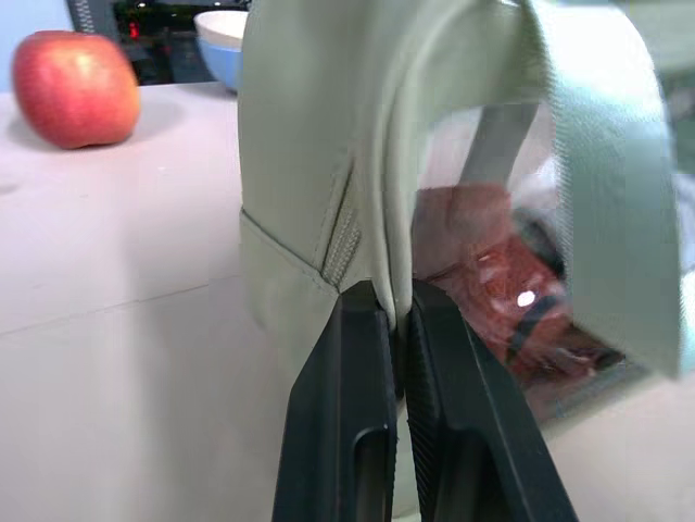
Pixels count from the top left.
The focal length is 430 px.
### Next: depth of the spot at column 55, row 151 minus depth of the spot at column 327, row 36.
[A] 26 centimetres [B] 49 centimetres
[A]

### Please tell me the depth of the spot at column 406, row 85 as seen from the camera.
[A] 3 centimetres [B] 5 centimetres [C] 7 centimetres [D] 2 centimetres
[C]

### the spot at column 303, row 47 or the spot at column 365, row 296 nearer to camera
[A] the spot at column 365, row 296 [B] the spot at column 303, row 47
[A]

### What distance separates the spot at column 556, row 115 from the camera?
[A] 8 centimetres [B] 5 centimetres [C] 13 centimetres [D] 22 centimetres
[A]

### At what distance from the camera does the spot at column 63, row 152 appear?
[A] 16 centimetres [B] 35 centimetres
[B]

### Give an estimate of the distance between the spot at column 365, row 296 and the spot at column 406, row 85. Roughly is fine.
4 centimetres

